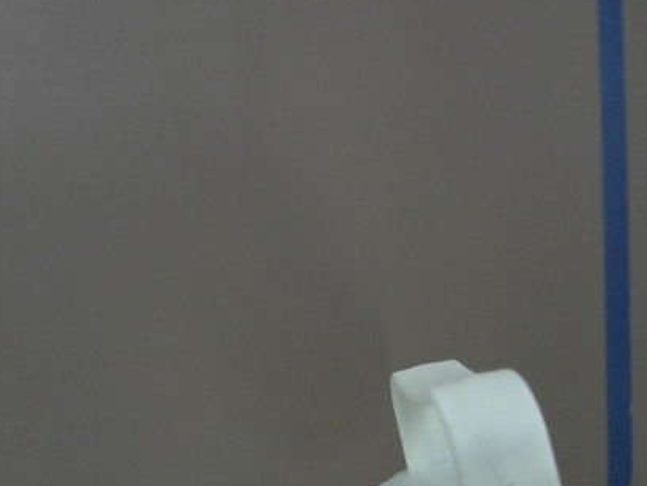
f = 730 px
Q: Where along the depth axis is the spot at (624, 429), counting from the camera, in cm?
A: It's about 30.1 centimetres away.
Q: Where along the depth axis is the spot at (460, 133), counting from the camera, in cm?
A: It's about 31.6 centimetres away.
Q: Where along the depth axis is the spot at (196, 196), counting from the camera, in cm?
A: It's about 32.8 centimetres away.
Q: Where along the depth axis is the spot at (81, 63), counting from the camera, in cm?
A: It's about 33.8 centimetres away.
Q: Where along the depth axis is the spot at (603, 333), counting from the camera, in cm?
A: It's about 30.4 centimetres away.
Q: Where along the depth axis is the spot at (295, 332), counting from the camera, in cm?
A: It's about 31.9 centimetres away.
